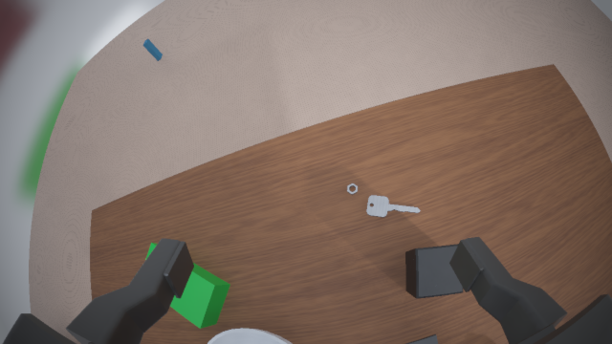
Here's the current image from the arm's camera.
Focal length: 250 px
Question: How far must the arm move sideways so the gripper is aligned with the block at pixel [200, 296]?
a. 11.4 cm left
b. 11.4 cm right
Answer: a

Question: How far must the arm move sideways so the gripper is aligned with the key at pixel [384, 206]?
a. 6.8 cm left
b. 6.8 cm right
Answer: b

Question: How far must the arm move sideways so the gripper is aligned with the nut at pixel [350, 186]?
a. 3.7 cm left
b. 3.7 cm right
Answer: b

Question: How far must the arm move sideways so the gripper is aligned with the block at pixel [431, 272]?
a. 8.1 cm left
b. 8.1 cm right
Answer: b

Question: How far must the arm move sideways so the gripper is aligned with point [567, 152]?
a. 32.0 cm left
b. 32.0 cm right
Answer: b

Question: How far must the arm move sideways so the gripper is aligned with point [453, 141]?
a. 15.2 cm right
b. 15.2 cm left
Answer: a

